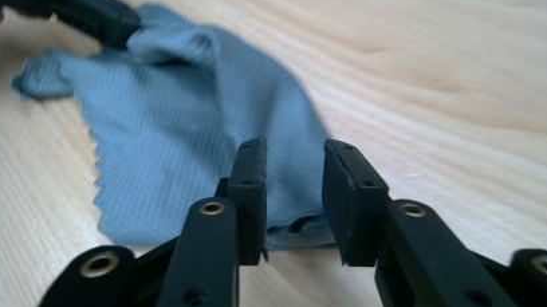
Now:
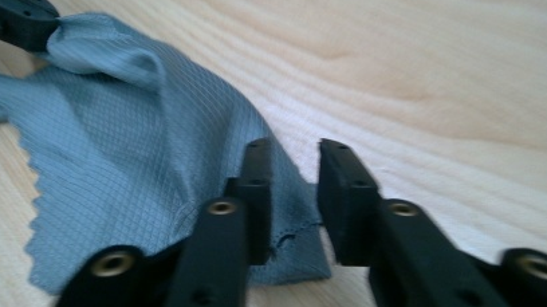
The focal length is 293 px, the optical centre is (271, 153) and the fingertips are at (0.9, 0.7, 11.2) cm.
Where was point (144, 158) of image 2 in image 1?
[195, 131]
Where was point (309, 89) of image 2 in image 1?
[347, 78]
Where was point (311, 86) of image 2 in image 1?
[350, 75]
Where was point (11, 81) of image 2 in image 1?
[80, 58]
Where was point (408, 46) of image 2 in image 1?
[442, 43]
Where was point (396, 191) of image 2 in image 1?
[433, 171]
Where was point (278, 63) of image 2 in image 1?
[318, 54]
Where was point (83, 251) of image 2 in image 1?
[145, 207]
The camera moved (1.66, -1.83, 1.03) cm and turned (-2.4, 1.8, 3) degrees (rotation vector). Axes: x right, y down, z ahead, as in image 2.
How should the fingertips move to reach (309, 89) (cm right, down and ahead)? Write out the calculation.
In image 1: (347, 78)
Lens distortion: small
Without the rotation = (347, 78) rotated by (2.4, -1.8, -3) degrees = (334, 62)
Shift in y = 62 − 89 = -27 px
Pixels from centre = 62 − 153 = -91 px
Depth = (focal length × move down − pixels from centre × move ahead) / shift = (293 × (-1.83) − (-91) × 1.03) / (-27) = (-536.19 − (-93.73)) / (-27) = -442.46 / (-27) = 16.4 cm
Right of the camera = (x − centre x) × depth / focal length = (309 − 271) × 16.4 / 293 = 2.1 cm
Down from the camera = (y − centre y) × depth / focal length = (89 − 153) × 16.4 / 293 = -3.6 cm
Offset = (right, down, depth) − fingertips = (2.1, -3.6, 16.4) − (0.9, 0.7, 11.2) = (1.2, -4.3, 5.2) cm
Would the fingertips close on that exact spot? no
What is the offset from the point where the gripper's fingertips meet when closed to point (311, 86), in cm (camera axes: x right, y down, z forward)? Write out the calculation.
In image 1: (350, 75)
Lens distortion: small
Without the rotation = (350, 75) rotated by (2.4, -1.8, -3) degrees = (337, 59)
Shift in y = 59 − 86 = -27 px
Pixels from centre = 59 − 153 = -94 px
Depth = (focal length × move down − pixels from centre × move ahead) / shift = (293 × (-1.83) − (-94) × 1.03) / (-27) = (-536.19 − (-96.82)) / (-27) = -439.37 / (-27) = 16.3 cm
Right of the camera = (x − centre x) × depth / focal length = (311 − 271) × 16.3 / 293 = 2.2 cm
Down from the camera = (y − centre y) × depth / focal length = (86 − 153) × 16.3 / 293 = -3.7 cm
Offset = (right, down, depth) − fingertips = (2.2, -3.7, 16.3) − (0.9, 0.7, 11.2) = (1.3, -4.4, 5.1) cm
Would the fingertips close on that exact spot? no
